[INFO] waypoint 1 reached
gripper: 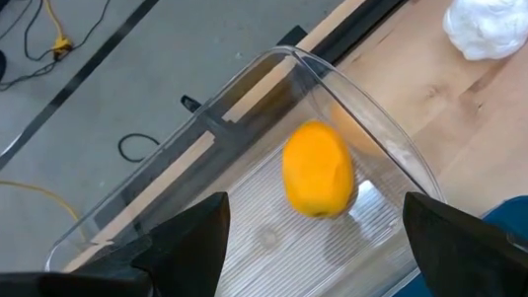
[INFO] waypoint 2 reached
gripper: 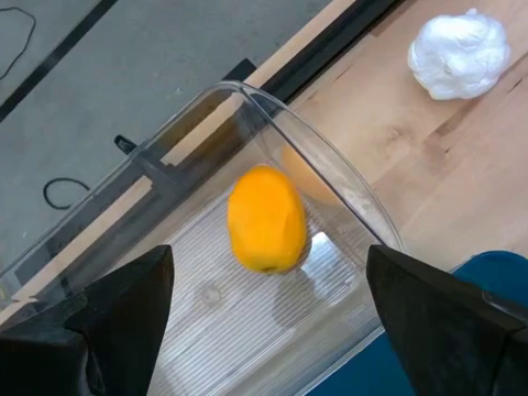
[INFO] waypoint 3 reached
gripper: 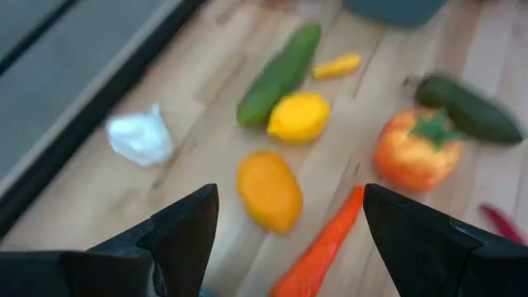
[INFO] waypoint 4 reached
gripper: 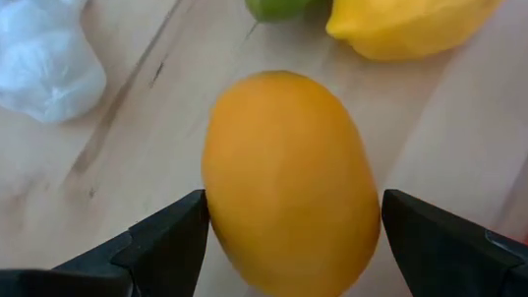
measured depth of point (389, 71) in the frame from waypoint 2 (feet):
1.0
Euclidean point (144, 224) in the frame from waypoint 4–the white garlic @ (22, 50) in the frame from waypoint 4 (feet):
0.3
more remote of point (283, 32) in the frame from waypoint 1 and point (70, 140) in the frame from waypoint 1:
point (70, 140) in the frame from waypoint 1
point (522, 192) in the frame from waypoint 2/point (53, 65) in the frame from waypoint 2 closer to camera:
point (522, 192) in the frame from waypoint 2
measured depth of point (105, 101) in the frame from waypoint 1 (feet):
5.3
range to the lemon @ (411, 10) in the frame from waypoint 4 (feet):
0.3
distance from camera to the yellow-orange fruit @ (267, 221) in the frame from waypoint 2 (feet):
0.7
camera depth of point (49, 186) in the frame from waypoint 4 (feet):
0.5
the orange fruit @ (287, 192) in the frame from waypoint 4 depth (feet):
0.3
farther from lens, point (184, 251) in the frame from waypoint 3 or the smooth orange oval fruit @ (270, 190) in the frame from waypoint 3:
smooth orange oval fruit @ (270, 190) in the frame from waypoint 3
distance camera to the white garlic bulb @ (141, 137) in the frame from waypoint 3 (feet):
0.8
